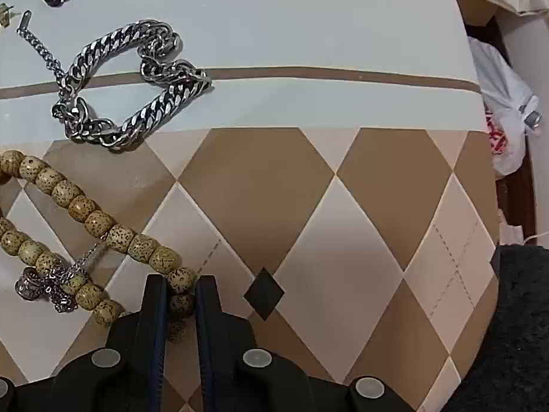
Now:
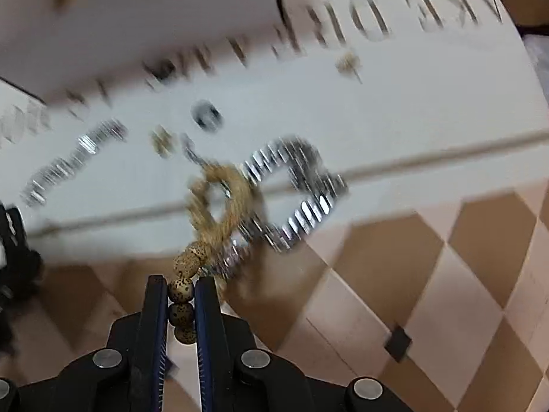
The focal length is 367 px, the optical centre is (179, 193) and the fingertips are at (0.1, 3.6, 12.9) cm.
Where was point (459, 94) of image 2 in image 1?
[372, 13]
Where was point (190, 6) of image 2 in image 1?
out of view
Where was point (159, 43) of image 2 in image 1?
out of view
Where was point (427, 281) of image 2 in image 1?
[308, 218]
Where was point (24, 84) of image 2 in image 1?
out of view
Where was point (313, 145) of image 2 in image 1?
[177, 34]
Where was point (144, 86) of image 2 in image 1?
out of view
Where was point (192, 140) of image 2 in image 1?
[32, 16]
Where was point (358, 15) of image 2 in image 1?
out of view
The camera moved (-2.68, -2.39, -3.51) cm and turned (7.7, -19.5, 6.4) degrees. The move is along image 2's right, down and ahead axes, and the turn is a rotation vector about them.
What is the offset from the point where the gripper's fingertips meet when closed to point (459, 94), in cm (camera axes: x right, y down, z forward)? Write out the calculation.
In image 1: (372, 13)
Lens distortion: too large to triangulate
Depth by eye ≈ 14.5 cm
Right of the camera ≈ 14.7 cm
Down from the camera ≈ -5.2 cm
Offset = (right, down, depth) − fingertips = (14.7, -5.2, 14.5) − (0.1, 3.6, 12.9) = (14.6, -8.8, 1.6) cm
Would closing now pinch that exact spot? no
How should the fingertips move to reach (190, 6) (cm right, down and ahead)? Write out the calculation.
In image 1: out of view, so can't triangulate
Depth by eye ≈ 17.3 cm
Right of the camera ≈ 0.5 cm
Down from the camera ≈ -9.7 cm
Offset = (right, down, depth) − fingertips = (0.5, -9.7, 17.3) − (0.1, 3.6, 12.9) = (0.4, -13.3, 4.4) cm
Would closing now pinch that exact spot? no
